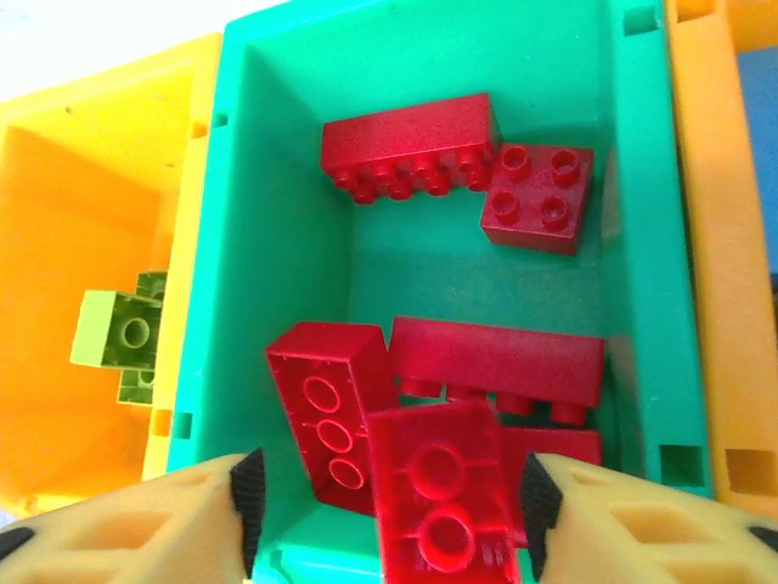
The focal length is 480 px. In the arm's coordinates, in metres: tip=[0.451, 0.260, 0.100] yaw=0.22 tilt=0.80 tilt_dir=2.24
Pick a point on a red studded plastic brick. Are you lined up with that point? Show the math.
Red studded plastic brick: pixel (438, 500)
Where the gripper would land if lowered straight down: (437, 465)
Error right in the picture ≈ 0.000 m
Error up in the picture ≈ -0.008 m
Picture right, in the arm's axes = (cos(yaw), sin(yaw)) = (cos(0.22), sin(0.22)) = (0.976, 0.218)
Picture up, in the arm's axes = (-sin(yaw), cos(yaw)) = (-0.218, 0.976)
Move = error right × picture right + error up × picture up = 0.000 × (0.976, 0.218) + (-0.008) × (-0.218, 0.976) = (0.002, -0.008) m
Goal = tip + move = (0.451, 0.260) + (0.002, -0.008) = (0.453, 0.252) m
Length of the move = √(0.002² + (-0.008)²) = 0.008 m
Lined up (within 0.02 m)? 0.008 < 0.02, so yes
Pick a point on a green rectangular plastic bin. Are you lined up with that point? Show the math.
Green rectangular plastic bin: pixel (280, 183)
Where the gripper would land if lowered straight down: (437, 465)
Error right in the picture ≈ -0.051 m
Error up in the picture ≈ 0.087 m
Picture right, in the arm's axes = (cos(yaw), sin(yaw)) = (cos(0.22), sin(0.22)) = (0.976, 0.218)
Picture up, in the arm's axes = (-sin(yaw), cos(yaw)) = (-0.218, 0.976)
Move = error right × picture right + error up × picture up = -0.051 × (0.976, 0.218) + 0.087 × (-0.218, 0.976) = (-0.069, 0.074) m
Goal = tip + move = (0.451, 0.260) + (-0.069, 0.074) = (0.382, 0.334) m
Length of the move = √((-0.069)² + 0.074²) = 0.101 m
Lined up (within 0.02 m)? 0.101 ≥ 0.02, so no
